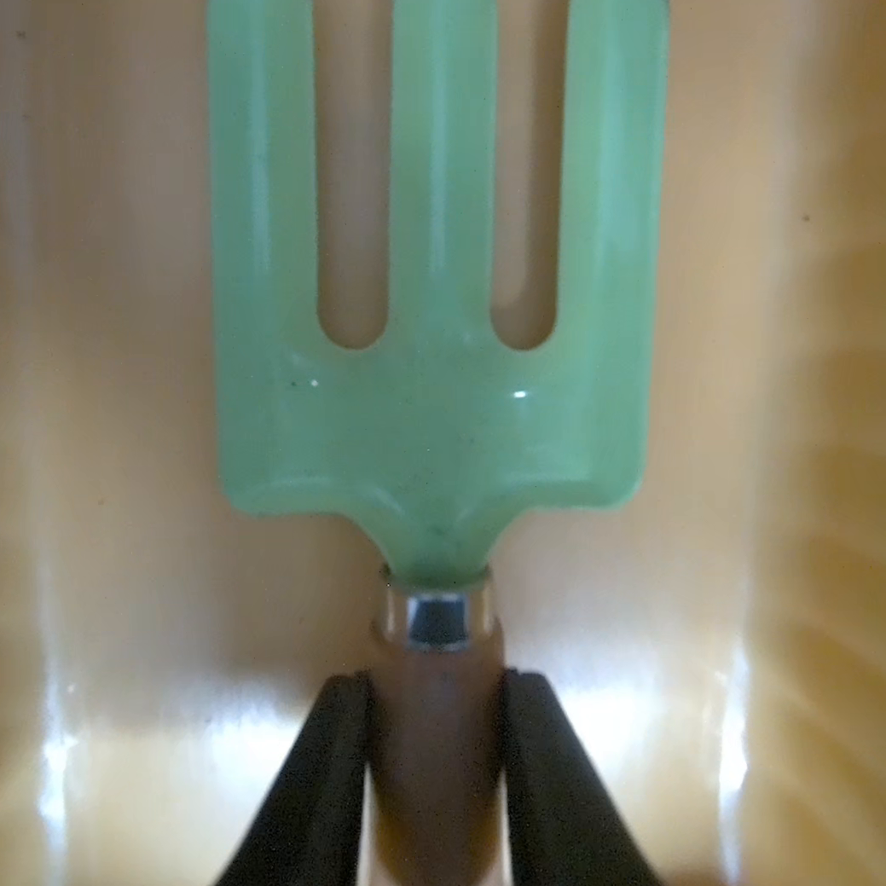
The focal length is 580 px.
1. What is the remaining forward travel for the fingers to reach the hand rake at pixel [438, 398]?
around 0.014 m
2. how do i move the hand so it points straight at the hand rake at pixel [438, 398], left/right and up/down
right by 0.002 m, then up by 0.046 m
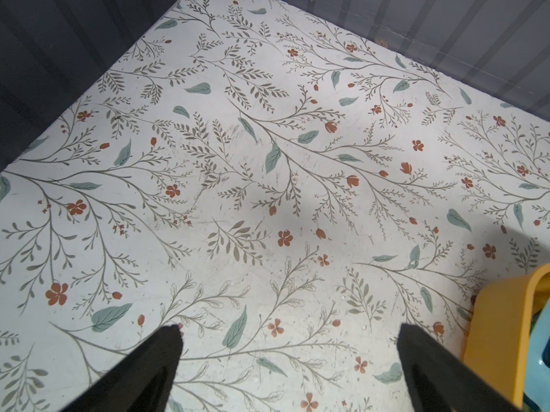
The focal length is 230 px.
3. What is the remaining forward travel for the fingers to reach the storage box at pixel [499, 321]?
around 0.069 m
